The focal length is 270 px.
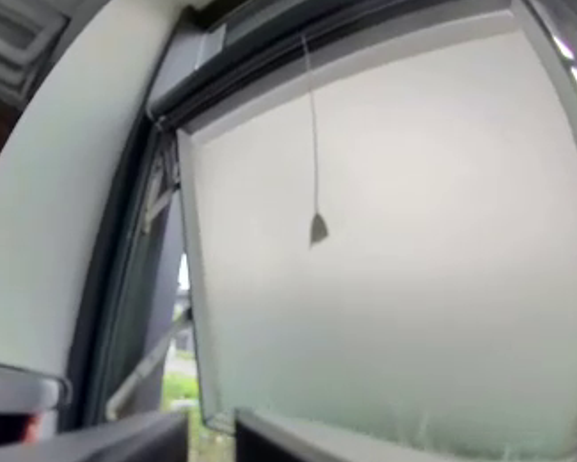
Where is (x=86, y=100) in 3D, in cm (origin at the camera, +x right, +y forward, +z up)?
(-45.0, 50.3, 34.1)

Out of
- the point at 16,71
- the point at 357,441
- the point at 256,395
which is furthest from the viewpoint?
the point at 16,71

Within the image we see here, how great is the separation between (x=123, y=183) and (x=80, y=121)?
185mm

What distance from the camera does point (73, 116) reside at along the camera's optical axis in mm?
467

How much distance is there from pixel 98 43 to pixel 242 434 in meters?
0.908

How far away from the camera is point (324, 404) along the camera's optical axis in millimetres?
474

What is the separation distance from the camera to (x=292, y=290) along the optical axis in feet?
1.766

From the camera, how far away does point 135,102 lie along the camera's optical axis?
0.647m

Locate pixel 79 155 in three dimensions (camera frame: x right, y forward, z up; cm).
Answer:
(-43.7, 46.7, 18.8)

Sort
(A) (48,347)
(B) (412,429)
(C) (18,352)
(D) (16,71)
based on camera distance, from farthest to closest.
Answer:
1. (D) (16,71)
2. (B) (412,429)
3. (A) (48,347)
4. (C) (18,352)

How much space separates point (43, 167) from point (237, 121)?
442 millimetres

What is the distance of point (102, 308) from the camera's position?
0.404 meters

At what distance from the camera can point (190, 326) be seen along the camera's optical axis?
0.578 meters

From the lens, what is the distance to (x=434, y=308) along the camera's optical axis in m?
0.433

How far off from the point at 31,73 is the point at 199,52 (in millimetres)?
1025

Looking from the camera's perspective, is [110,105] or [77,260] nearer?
[77,260]

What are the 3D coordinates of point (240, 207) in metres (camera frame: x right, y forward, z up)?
(-0.106, 0.608, 0.056)

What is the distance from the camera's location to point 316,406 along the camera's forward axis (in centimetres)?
47.9

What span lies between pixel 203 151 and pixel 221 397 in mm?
639

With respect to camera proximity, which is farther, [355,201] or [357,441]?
[355,201]

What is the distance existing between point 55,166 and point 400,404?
0.805 meters

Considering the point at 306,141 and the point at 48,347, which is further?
the point at 306,141

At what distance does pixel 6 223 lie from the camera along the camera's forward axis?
0.303m
